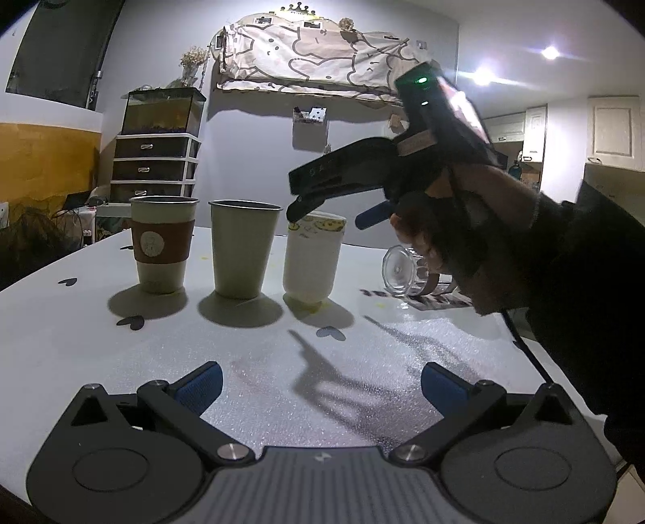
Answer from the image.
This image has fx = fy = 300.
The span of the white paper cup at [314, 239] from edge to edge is 0.06 metres.
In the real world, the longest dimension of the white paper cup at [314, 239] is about 0.11 metres.
